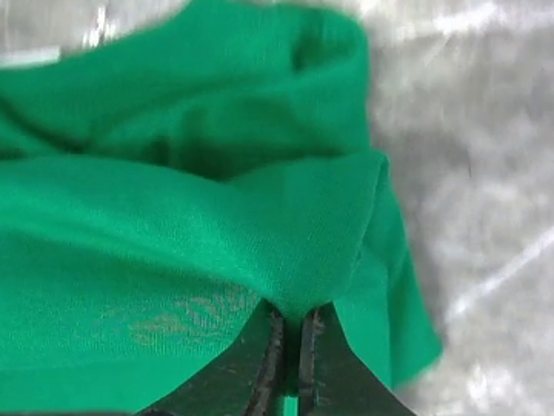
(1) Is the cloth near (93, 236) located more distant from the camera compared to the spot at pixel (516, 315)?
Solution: no
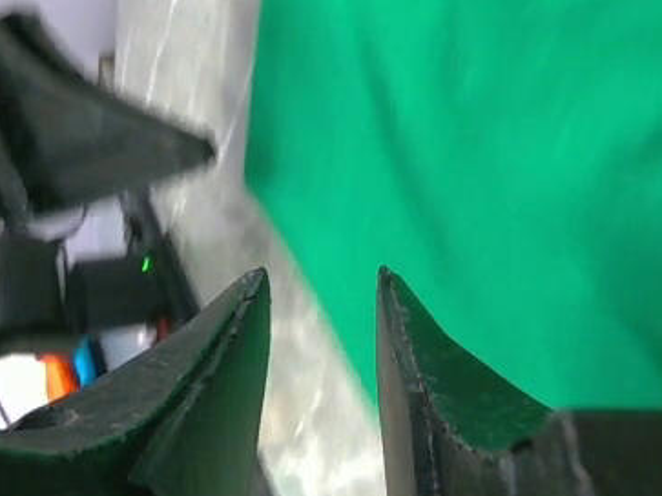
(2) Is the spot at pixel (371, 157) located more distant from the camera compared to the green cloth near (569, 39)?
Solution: yes
